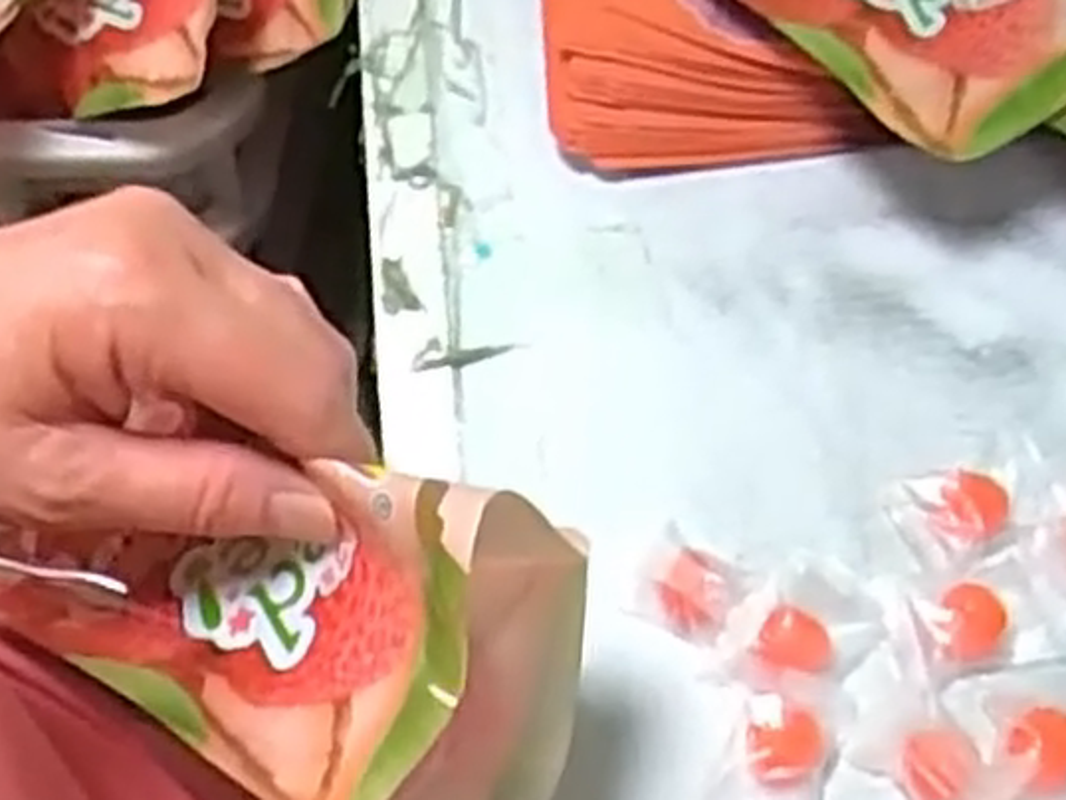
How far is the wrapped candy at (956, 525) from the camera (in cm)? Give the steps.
Endpoints: (887, 512), (1011, 512)
True size ~ 3.8 cm
Size in the image = 1011 - 887 = 124 px
Focal length ~ 1420 px
Depth = focal length * true size / size in the image = 1420 * 3.8 / 124 = 43.5 cm
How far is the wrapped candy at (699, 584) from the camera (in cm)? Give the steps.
Endpoints: (640, 560), (728, 614)
True size ~ 3.0 cm
Size in the image = sqrt((728 - 640)**2 + (614 - 560)**2) = 103 px
Depth = focal length * true size / size in the image = 1420 * 3.0 / 103 = 41.4 cm
